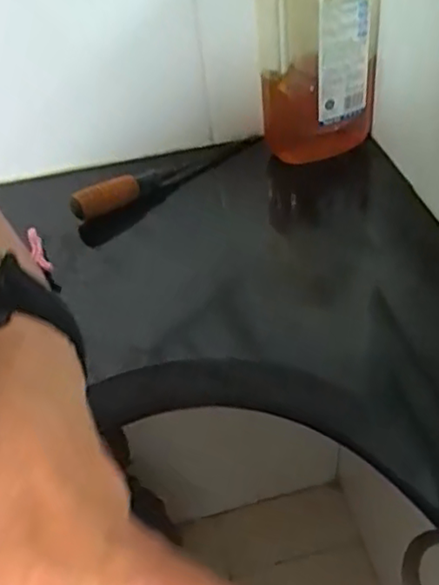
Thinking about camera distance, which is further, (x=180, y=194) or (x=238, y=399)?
(x=180, y=194)

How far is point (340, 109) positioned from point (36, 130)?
0.418 metres

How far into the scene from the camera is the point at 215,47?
26.35 inches

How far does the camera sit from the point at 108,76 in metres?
0.803

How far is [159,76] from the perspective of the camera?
29.95 inches

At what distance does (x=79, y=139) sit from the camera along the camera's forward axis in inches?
34.62

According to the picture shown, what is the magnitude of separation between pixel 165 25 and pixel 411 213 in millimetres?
319

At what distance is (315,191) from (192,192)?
12.9 cm

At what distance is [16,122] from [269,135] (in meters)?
0.352

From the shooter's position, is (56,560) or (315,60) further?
(315,60)

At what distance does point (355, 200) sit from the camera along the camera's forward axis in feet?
2.178

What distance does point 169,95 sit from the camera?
772 mm

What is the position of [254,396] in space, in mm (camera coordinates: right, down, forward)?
(27, 78, 462)

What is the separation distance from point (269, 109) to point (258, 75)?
0.119 ft

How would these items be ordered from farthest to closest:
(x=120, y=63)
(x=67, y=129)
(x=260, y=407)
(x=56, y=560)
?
(x=67, y=129) > (x=120, y=63) > (x=260, y=407) > (x=56, y=560)

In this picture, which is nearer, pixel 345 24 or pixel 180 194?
pixel 345 24

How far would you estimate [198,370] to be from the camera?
472 mm

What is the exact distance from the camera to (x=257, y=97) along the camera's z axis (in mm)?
669

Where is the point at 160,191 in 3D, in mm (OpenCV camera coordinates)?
(-56, -98, 671)

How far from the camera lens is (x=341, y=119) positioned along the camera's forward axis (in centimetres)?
65.5

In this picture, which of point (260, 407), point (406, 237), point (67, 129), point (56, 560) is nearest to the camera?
point (56, 560)

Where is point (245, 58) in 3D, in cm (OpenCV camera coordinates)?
(2.9, -22.1, 64.6)

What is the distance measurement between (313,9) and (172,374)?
0.352m
